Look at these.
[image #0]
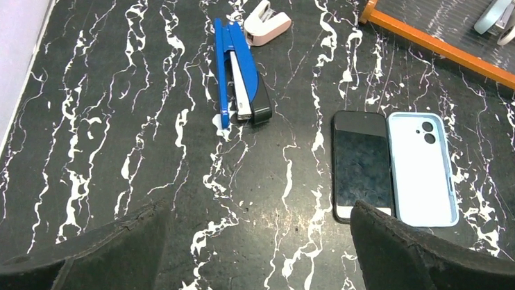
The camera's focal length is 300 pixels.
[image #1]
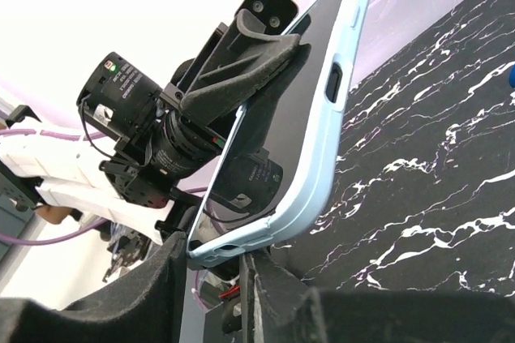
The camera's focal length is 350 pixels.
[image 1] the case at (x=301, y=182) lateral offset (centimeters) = right by 2.6
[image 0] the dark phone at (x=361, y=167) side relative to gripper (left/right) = right
